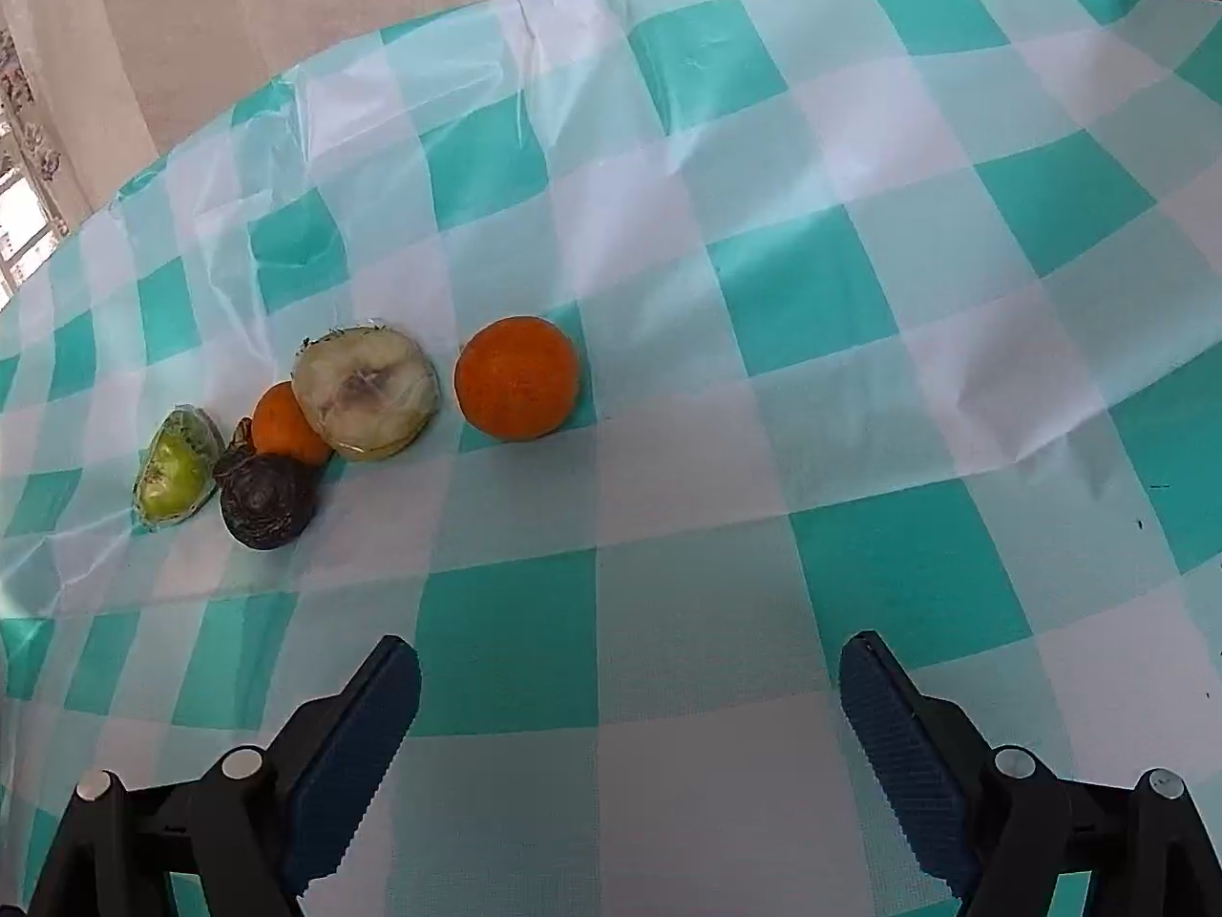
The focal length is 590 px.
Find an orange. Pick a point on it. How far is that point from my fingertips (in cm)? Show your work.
Where the fingertips would meet: pixel (638, 648), depth ≈ 12.9 cm
Orange: pixel (520, 372), depth ≈ 19.0 cm
Ahead = object depth − fingertip depth = 19.0 − 12.9 = 6.1 cm
Right of the fingertips ≈ -3.9 cm
Down from the fingertips ≈ -7.4 cm
Straight-line distance = √(ahead² + right² + down²) = √(6.1² + (-3.9)² + (-7.4)²) = 10.4 cm
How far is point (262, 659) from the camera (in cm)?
17.1
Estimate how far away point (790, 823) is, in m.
0.110
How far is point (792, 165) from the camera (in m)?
0.198
